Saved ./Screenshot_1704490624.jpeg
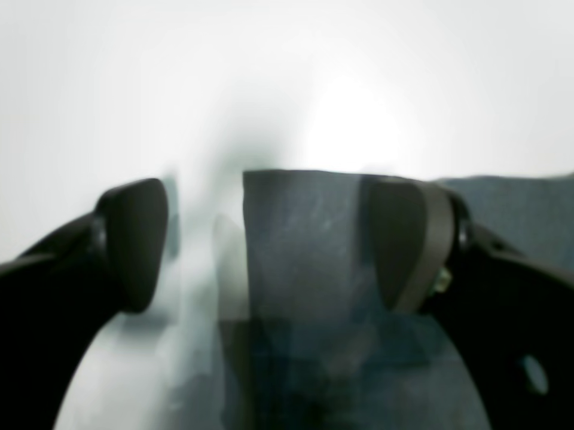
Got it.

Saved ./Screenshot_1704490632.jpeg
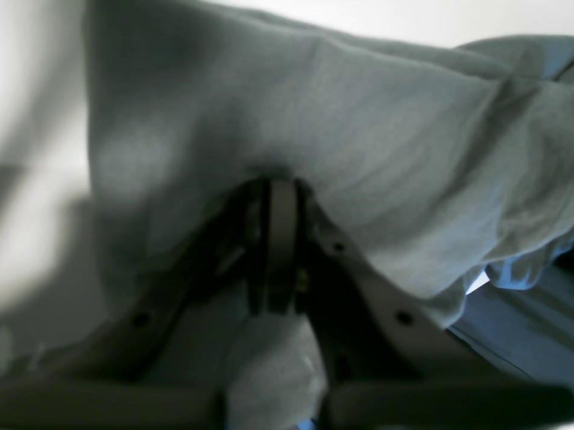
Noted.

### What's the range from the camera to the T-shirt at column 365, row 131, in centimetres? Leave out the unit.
11.8

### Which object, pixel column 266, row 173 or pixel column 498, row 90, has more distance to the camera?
pixel column 498, row 90

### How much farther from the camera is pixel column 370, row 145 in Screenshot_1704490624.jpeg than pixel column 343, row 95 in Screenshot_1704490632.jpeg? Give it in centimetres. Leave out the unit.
3.0

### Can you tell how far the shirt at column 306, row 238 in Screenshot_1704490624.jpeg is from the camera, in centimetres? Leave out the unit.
14.4

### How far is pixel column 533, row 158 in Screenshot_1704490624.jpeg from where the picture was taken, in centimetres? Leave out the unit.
13.9

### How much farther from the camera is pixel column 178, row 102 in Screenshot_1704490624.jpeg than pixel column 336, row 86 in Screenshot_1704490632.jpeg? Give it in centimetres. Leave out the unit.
3.3

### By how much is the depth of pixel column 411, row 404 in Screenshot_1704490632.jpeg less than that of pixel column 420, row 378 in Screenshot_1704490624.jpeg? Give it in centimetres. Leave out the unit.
10.1

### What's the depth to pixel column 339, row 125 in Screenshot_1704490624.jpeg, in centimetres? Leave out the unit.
14.1

